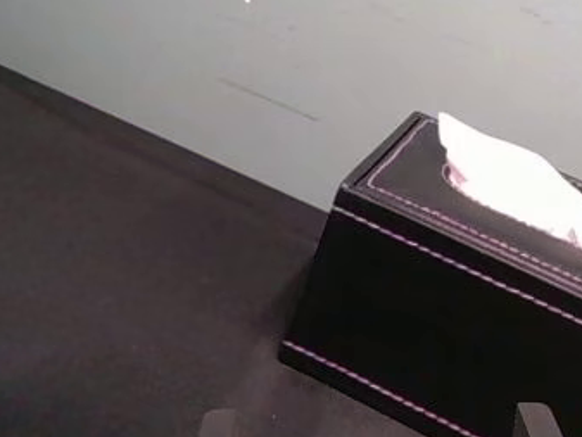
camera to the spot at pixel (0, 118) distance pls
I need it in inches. about 17.0 in
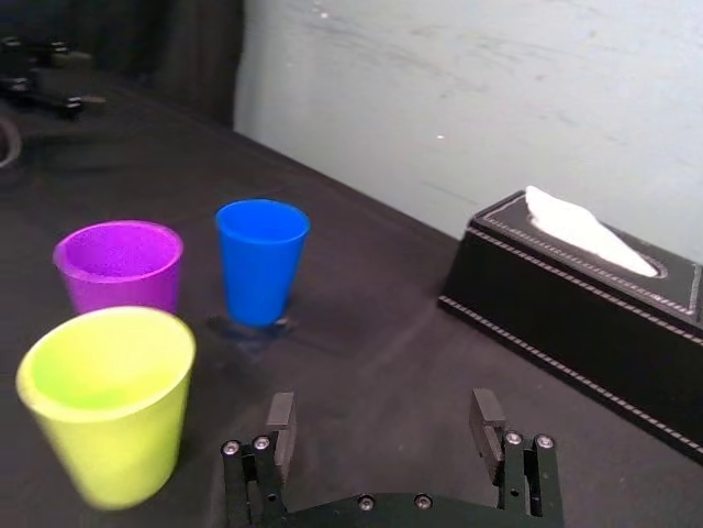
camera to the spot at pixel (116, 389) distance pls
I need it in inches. about 8.6 in
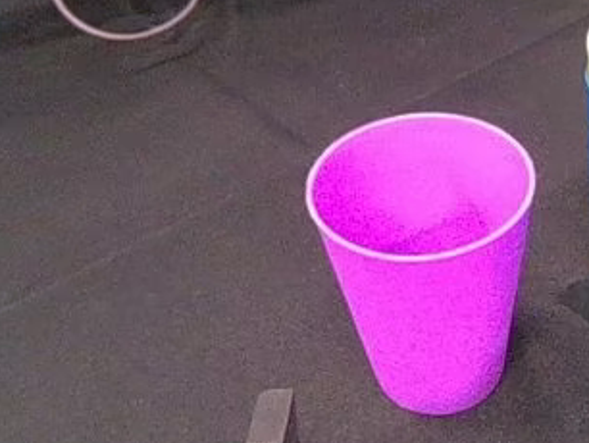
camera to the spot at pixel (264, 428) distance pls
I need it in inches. about 6.6 in
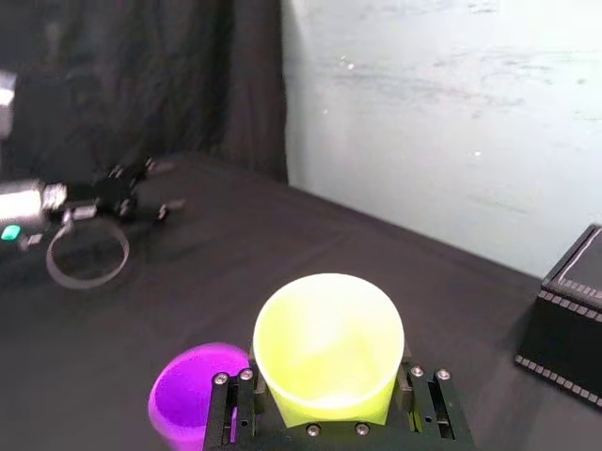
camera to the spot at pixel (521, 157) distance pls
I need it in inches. about 24.9 in
